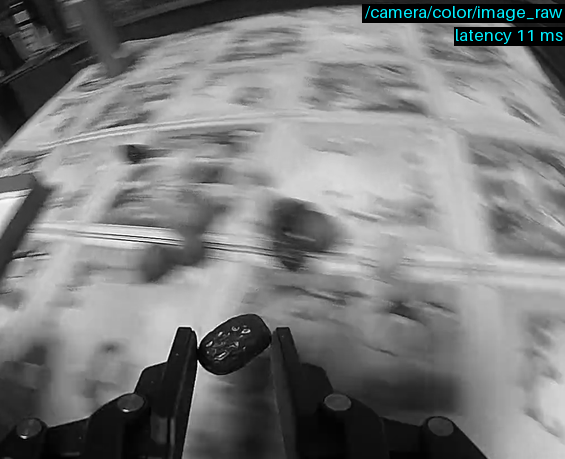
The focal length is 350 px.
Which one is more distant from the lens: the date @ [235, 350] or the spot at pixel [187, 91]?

spot at pixel [187, 91]

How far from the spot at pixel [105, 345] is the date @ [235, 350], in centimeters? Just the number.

10.8

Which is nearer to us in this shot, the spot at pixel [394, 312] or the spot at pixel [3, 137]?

spot at pixel [394, 312]

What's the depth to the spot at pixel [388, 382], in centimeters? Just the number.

14.3

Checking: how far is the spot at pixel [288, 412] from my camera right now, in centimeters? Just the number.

7.9

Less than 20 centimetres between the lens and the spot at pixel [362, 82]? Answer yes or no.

No.

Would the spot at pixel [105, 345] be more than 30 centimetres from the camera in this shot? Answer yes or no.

No.

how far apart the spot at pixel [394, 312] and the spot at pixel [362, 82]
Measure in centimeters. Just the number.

25.9

